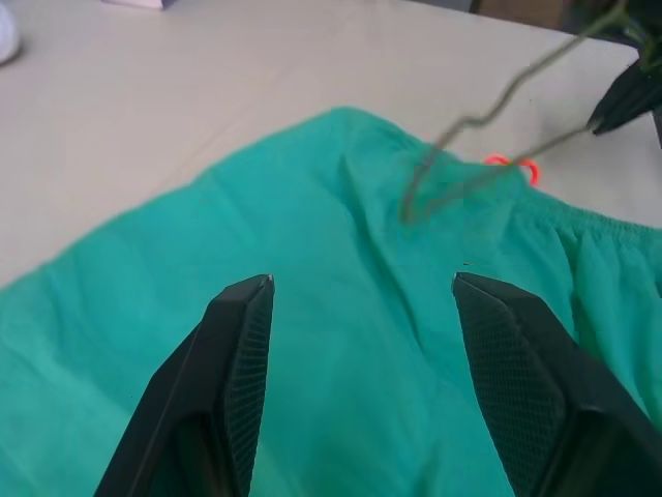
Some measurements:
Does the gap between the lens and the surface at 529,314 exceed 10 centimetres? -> no
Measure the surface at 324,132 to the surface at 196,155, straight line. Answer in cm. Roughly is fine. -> 11 centimetres
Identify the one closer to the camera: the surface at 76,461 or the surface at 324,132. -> the surface at 76,461
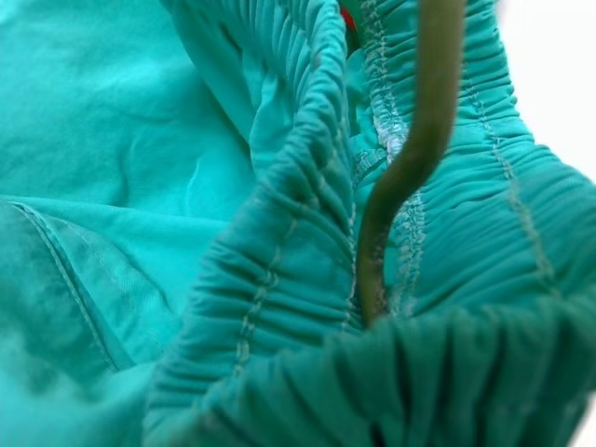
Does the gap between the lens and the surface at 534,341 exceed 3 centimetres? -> yes
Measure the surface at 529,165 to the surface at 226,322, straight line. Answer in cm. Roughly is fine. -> 9 centimetres
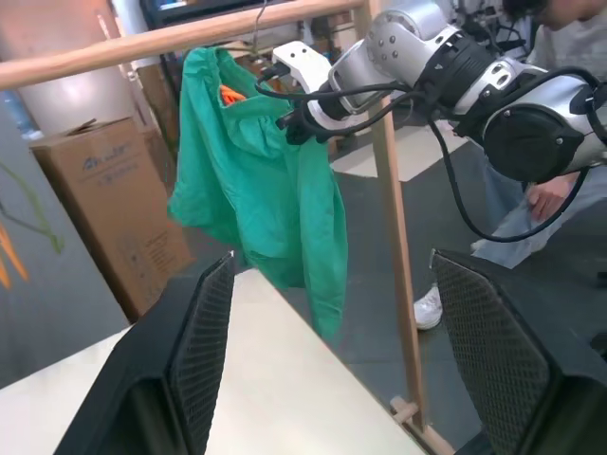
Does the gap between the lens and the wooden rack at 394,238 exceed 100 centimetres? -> no
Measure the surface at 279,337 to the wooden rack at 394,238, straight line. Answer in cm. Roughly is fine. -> 43 centimetres
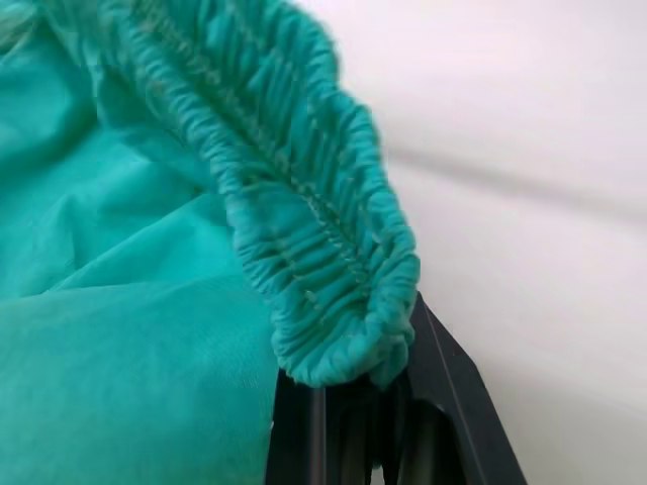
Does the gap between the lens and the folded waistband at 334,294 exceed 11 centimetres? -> no
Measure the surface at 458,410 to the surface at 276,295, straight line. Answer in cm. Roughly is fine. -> 3 centimetres
